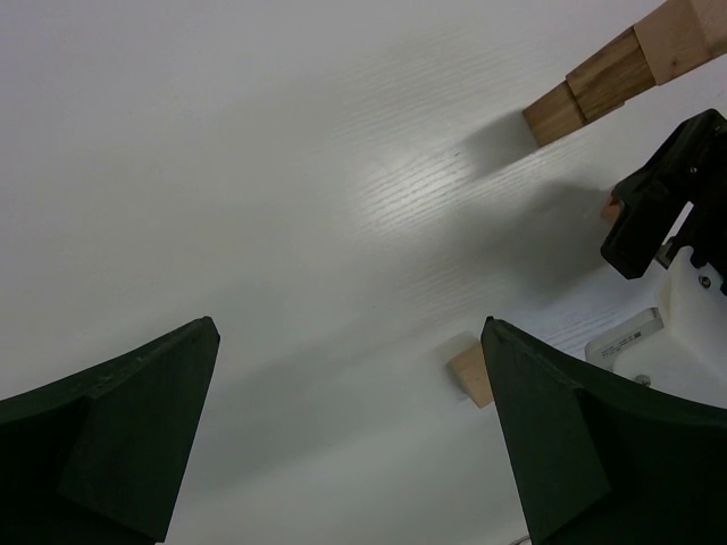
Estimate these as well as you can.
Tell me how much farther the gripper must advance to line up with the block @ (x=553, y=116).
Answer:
177 mm
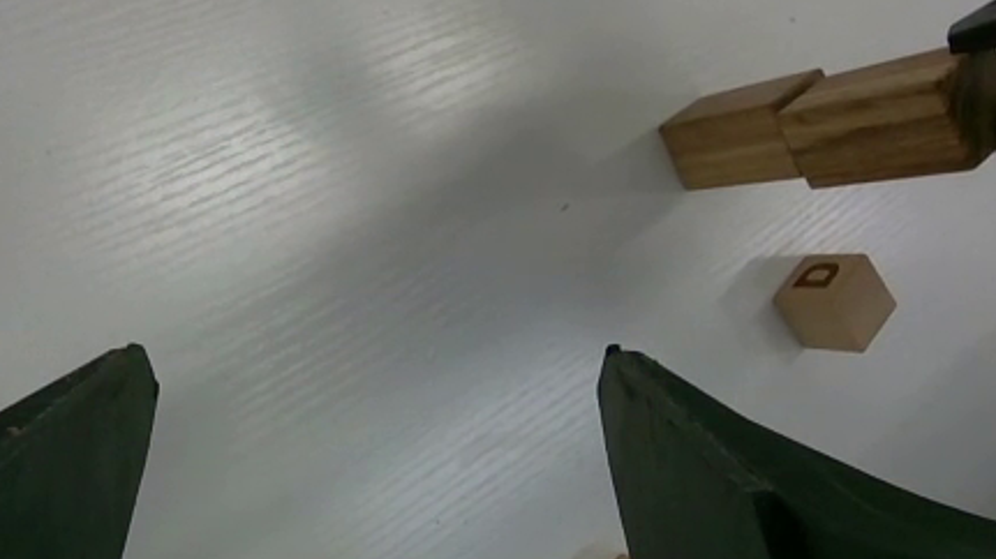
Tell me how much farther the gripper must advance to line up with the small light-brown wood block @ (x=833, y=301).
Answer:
137 mm
